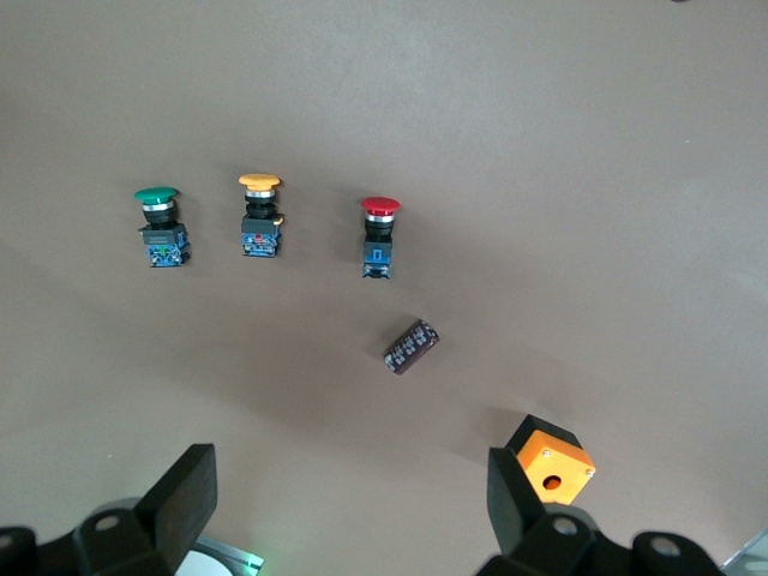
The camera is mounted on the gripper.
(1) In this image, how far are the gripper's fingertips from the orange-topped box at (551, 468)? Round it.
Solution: Approximately 43 centimeters.
